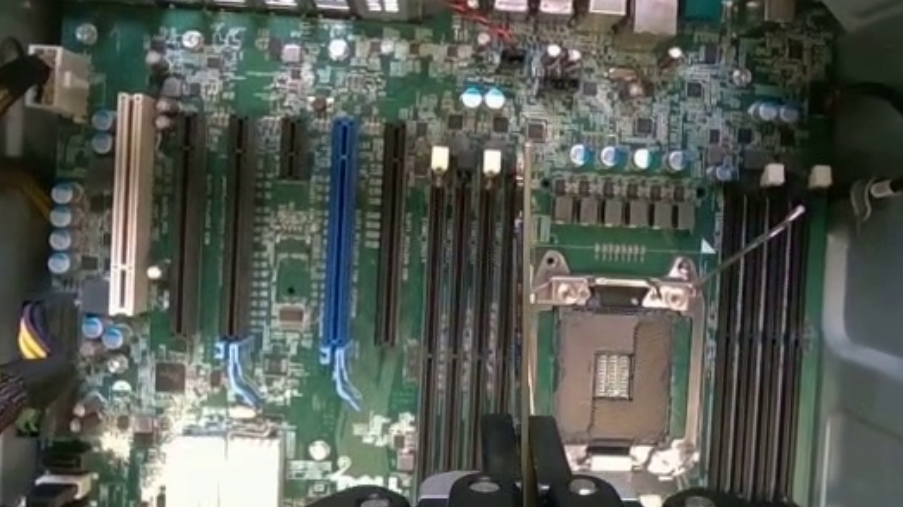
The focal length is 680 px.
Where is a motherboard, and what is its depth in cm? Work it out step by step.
Position in the image: (320, 219)
Opposite edges: (76, 301), (717, 281)
Span in the image = sqrt((717 - 76)^2 + (301 - 281)^2) = 641 px
Real span: about 26.1 cm
Depth = focal length * real span / span in the image = 680 * 26.1 / 641 = 27.7 cm
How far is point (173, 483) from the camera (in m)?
0.273
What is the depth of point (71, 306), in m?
0.264
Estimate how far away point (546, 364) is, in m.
0.283
